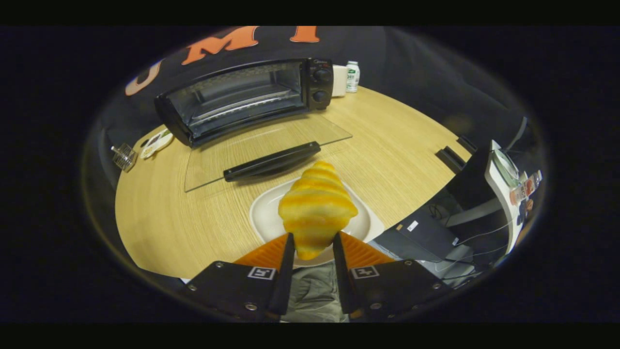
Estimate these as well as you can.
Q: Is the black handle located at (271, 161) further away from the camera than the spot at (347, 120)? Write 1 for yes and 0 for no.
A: 0
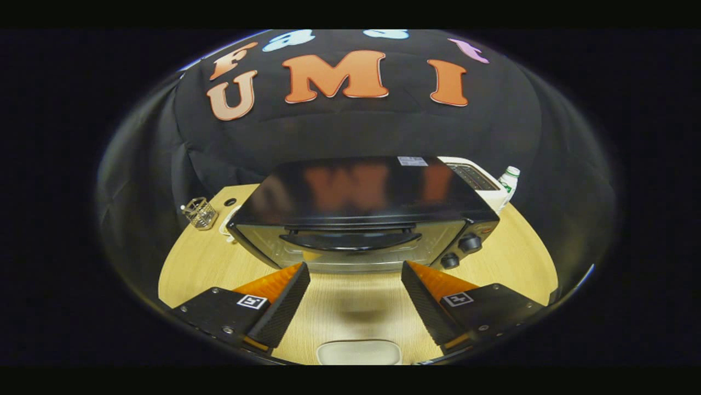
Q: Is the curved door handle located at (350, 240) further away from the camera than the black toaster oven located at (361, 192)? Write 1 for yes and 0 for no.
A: 0
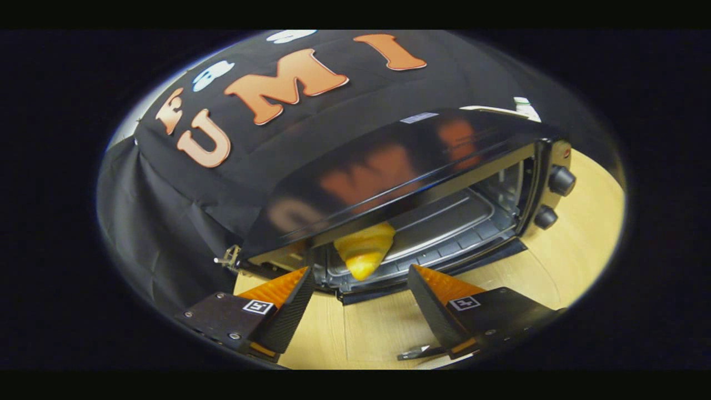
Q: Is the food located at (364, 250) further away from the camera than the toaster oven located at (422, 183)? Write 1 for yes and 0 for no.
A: 1
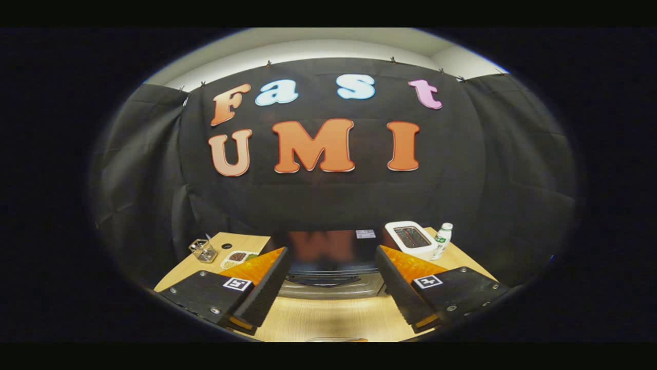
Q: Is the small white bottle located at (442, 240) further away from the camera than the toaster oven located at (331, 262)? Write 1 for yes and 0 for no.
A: 1
